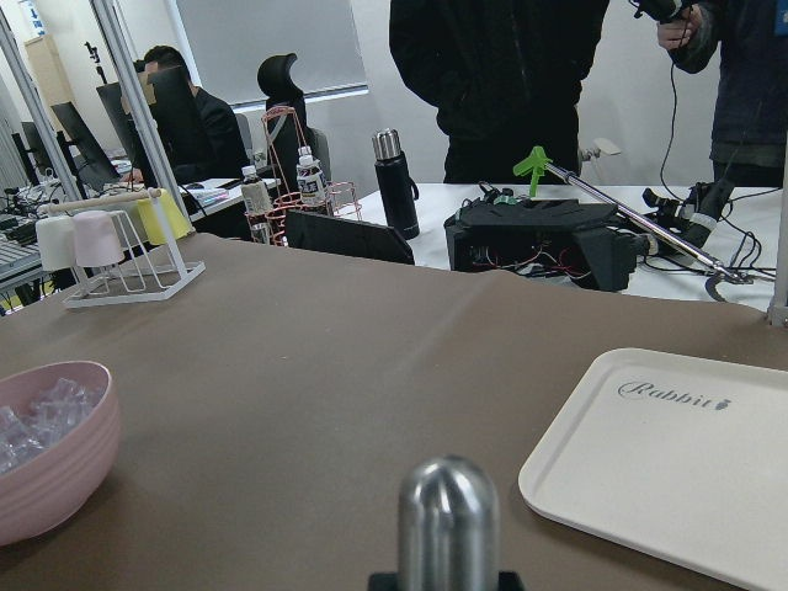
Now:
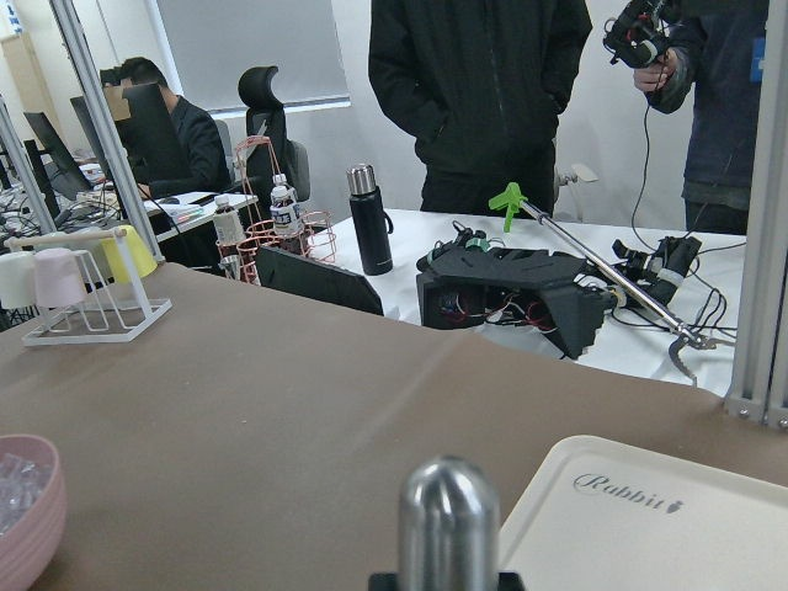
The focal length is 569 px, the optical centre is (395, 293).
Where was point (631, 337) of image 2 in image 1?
[664, 281]
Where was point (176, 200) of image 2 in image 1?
[201, 185]
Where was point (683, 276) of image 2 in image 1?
[716, 220]
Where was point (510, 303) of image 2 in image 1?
[541, 252]
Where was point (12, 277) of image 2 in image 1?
[52, 239]
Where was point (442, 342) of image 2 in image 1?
[475, 282]
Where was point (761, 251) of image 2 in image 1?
out of view
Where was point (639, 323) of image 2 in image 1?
[672, 268]
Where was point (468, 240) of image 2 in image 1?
[495, 198]
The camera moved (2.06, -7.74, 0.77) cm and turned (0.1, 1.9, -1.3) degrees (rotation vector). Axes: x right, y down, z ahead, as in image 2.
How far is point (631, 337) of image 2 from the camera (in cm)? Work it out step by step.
Same point in image 1: (664, 281)
Lens distortion: small
Corrected for the turn = (664, 281) rotated by (-0.1, -1.9, 1.3) degrees = (641, 288)
Parallax in y = 288 - 337 = -49 px
Pixels from centre = 288 - 293 = -5 px
Depth = (focal length × move down - pixels from centre × move ahead) / parallax = (569 × (-7.74) - (-5) × 0.77) / (-49) = (-4404.06 - (-3.85)) / (-49) = -4400.21 / (-49) = 89.8 cm
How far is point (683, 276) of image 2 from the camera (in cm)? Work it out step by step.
Same point in image 1: (716, 220)
Lens distortion: small
Corrected for the turn = (716, 220) rotated by (-0.1, -1.9, 1.3) degrees = (693, 229)
Parallax in y = 229 - 276 = -47 px
Pixels from centre = 229 - 293 = -64 px
Depth = (focal length × move down - pixels from centre × move ahead) / parallax = (569 × (-7.74) - (-64) × 0.77) / (-47) = (-4404.06 - (-49.28)) / (-47) = -4354.78 / (-47) = 92.7 cm
